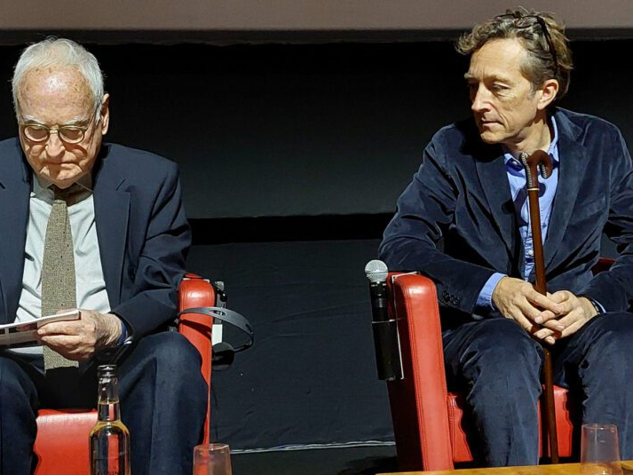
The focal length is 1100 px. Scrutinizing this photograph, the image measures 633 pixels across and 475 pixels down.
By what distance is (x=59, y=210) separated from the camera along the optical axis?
247 centimetres

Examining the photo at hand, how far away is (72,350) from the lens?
7.25 ft

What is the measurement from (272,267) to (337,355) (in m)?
0.37

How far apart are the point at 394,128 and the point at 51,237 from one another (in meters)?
1.43

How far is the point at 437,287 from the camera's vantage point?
2.66 metres

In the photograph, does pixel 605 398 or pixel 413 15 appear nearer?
pixel 605 398

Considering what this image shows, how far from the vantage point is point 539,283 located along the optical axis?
255cm

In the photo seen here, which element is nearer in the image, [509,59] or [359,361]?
[509,59]

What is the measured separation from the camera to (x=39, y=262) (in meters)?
2.46

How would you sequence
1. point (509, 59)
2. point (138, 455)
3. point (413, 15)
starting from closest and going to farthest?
point (138, 455) < point (509, 59) < point (413, 15)

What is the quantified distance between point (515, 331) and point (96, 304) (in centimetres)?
95

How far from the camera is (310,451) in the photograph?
11.8ft

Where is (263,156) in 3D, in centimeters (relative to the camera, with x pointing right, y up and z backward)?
(-17, 26, -350)

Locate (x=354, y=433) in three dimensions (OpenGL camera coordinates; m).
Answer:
(0.13, -0.66, -3.70)

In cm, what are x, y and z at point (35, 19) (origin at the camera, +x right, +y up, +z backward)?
(-79, 61, -308)

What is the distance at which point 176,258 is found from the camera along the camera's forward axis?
251 centimetres

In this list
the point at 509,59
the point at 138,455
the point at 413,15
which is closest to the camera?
the point at 138,455

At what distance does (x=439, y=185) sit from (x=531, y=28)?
440 mm

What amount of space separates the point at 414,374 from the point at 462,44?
2.73 ft

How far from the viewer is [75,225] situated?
2.49 meters

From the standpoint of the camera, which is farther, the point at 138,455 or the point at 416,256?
the point at 416,256

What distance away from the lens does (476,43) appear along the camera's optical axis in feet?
8.85

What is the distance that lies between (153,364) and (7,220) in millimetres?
495
